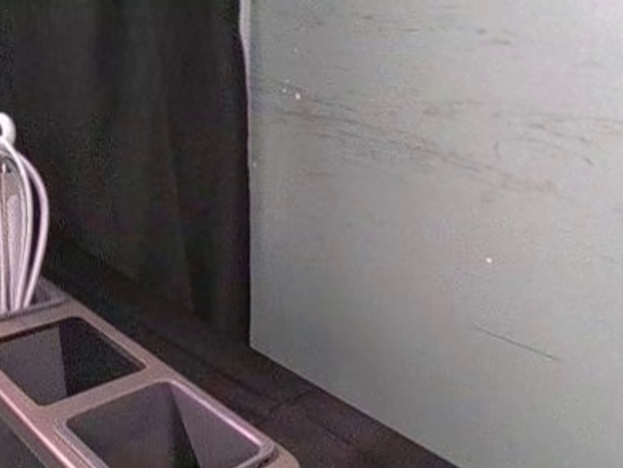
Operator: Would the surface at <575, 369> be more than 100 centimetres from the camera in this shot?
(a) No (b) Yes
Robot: (a)
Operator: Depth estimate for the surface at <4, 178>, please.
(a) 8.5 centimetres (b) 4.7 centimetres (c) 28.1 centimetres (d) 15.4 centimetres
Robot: (c)
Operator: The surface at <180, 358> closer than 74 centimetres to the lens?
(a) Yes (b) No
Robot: (a)
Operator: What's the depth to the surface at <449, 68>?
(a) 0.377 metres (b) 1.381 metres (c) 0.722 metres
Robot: (c)
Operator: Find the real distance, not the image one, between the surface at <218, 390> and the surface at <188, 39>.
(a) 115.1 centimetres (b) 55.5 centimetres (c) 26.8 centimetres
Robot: (b)
